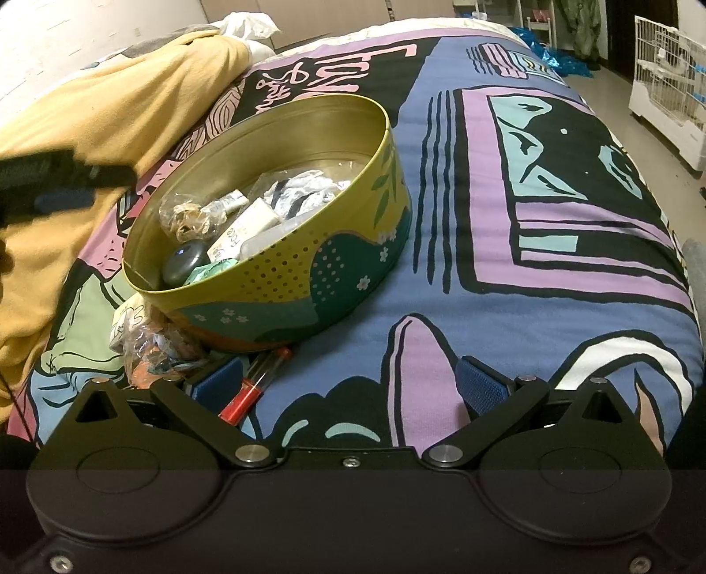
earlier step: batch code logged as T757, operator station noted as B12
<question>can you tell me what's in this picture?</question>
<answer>a tilted, decorated round tin full of small bits and packets sits on a bed with a colorful cartoon-style cover, with a few more items beside it and a black gripper in front.</answer>
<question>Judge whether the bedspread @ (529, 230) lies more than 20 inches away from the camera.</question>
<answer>No.</answer>
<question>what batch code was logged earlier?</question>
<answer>T757</answer>
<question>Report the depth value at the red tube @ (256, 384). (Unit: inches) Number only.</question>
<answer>9</answer>
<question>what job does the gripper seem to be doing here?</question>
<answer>it looks like small items are being moved into or out of a container.</answer>
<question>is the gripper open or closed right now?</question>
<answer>it's open, with its two jaws spread well apart.</answer>
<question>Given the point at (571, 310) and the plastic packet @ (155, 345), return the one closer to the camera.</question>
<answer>point at (571, 310)</answer>
